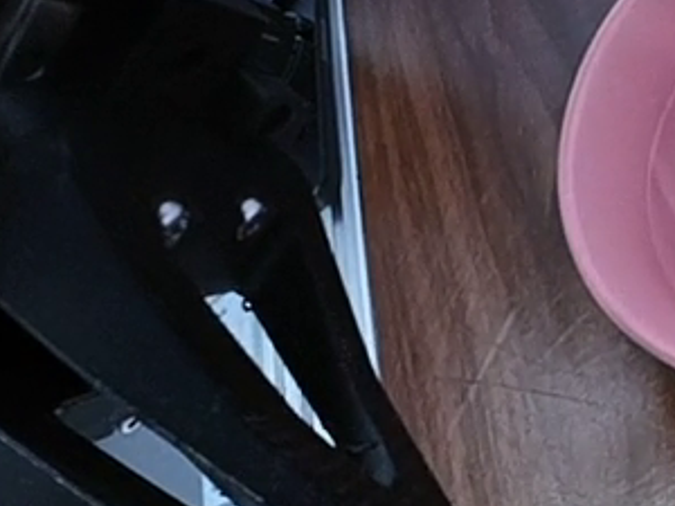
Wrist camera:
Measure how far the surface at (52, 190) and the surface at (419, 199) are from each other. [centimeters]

22 centimeters

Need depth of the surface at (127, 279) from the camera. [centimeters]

9 centimeters

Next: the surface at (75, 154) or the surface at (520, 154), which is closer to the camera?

The surface at (75, 154)

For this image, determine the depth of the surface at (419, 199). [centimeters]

29 centimeters

